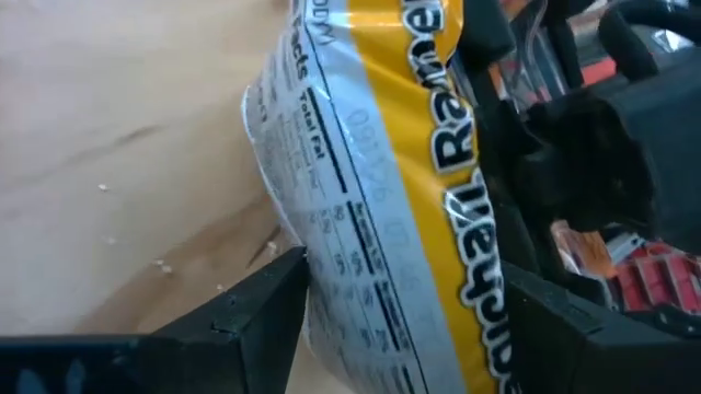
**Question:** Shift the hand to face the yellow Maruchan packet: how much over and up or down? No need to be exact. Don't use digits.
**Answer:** Zero inches left / two inches up

